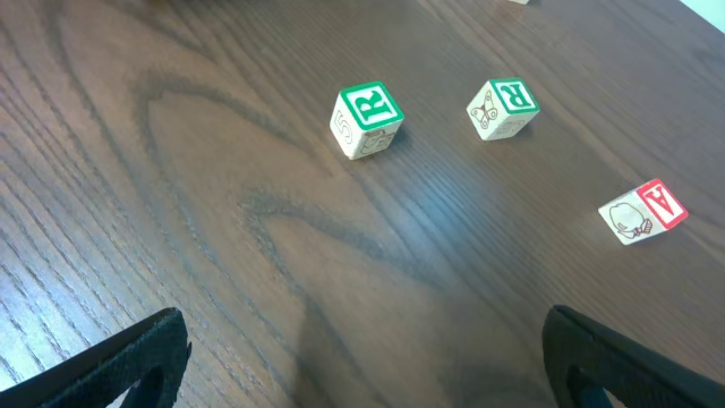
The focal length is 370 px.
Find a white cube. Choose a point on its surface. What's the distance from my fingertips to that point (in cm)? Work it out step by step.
Where the fingertips would meet: pixel (358, 337), depth ~ 9.5 cm
White cube: pixel (646, 211), depth ~ 23.0 cm
Forward = object depth - fingertip depth = 23.0 - 9.5 = 13.5 cm
Right of the fingertips ~ 18.2 cm
Down from the fingertips ~ -2.9 cm
Total distance = sqrt(forward**2 + right**2 + down**2) = sqrt(13.5**2 + 18.2**2 + (-2.9)**2) = 22.8 cm
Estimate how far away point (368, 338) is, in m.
0.181
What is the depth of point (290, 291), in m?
0.181
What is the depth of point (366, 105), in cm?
20.6
